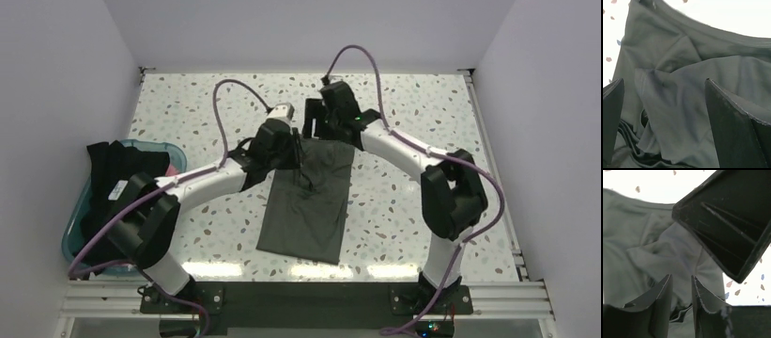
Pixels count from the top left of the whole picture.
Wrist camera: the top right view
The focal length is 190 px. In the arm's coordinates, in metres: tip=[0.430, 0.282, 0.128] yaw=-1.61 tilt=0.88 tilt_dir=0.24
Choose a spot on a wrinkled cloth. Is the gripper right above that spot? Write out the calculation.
Wrinkled cloth: at (700, 73)
Going straight down, the gripper lands at: (686, 73)
Gap right in the image ≈ 0.016 m
Gap up in the image ≈ 0.001 m
Image right, in the arm's axes = (cos(yaw), sin(yaw)) = (cos(-1.61), sin(-1.61)) = (-0.039, -0.999)
Image up, in the arm's axes = (-sin(yaw), cos(yaw)) = (0.999, -0.039)
Move = gap right * image right + gap up * image up = 0.016 * (-0.039, -0.999) + 0.001 * (0.999, -0.039) = (0.000, -0.016) m
Target = tip + move = (0.430, 0.282) + (0.000, -0.016) = (0.430, 0.266) m
Distance to move = sqrt(0.000^2 + (-0.016)^2) = 0.016 m
Lined up (within 0.02 m)? 0.016 < 0.02, so yes
